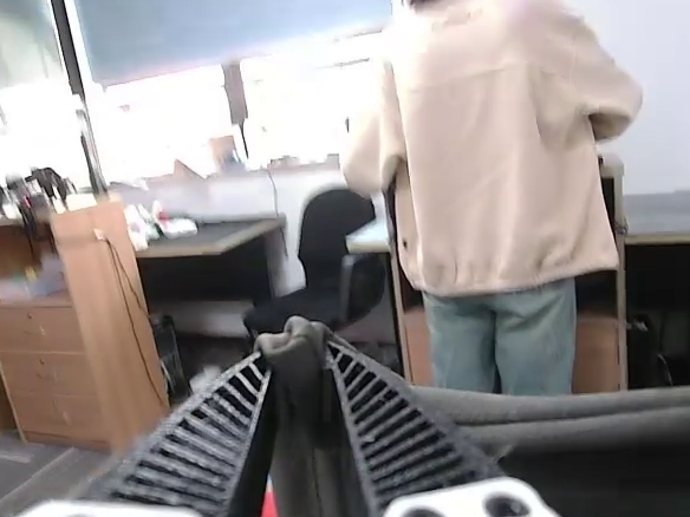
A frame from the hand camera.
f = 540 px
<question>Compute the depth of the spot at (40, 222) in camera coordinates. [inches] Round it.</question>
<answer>80 inches</answer>
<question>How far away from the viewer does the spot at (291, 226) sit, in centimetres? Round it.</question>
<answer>267 centimetres</answer>
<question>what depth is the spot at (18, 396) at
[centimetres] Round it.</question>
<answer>218 centimetres</answer>
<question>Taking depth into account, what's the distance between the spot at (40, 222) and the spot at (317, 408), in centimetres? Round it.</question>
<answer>225 centimetres</answer>
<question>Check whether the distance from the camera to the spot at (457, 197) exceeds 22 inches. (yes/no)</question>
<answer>Yes</answer>
